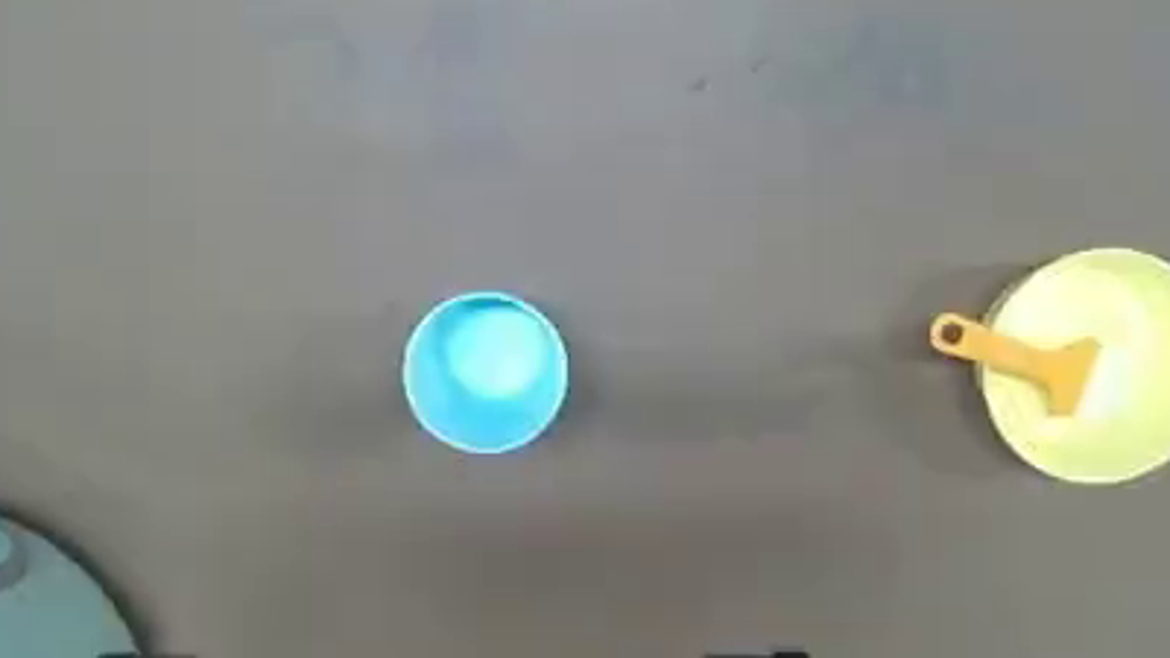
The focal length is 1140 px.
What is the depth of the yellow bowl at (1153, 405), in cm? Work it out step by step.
Physical size ~ 11.9 cm
Opposite edges: (1101, 250), (1101, 483)
Size in pixels = 483 - 250 = 233 px
Depth = focal length * physical size / size in pixels = 1140 * 11.9 / 233 = 58.2 cm
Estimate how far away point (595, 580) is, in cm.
62.6
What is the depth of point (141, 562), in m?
0.631
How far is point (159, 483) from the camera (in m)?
0.624
